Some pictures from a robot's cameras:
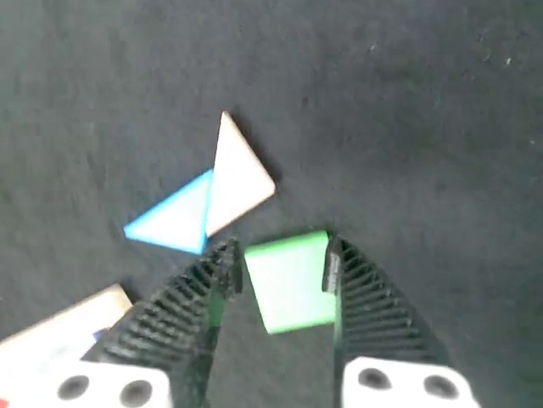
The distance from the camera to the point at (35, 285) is 19 cm.
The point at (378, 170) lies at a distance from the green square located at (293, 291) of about 6 cm.
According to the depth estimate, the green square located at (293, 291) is 16 cm from the camera.
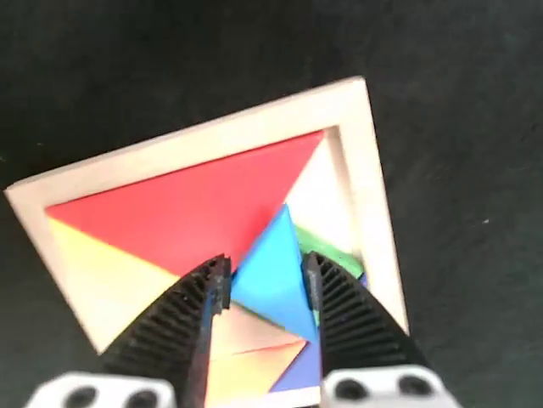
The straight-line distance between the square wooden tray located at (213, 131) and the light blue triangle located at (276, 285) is 5 cm.
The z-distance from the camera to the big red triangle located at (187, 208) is 13 cm.
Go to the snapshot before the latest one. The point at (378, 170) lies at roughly 15 cm from the camera.
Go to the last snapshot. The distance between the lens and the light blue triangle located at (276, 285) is 12 cm.
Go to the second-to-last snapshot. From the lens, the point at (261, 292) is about 16 cm away.
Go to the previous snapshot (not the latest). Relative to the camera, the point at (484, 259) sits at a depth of 16 cm.
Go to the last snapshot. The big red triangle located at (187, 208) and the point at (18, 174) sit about 6 cm from each other.
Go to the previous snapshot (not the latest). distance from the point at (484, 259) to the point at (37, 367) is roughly 22 cm
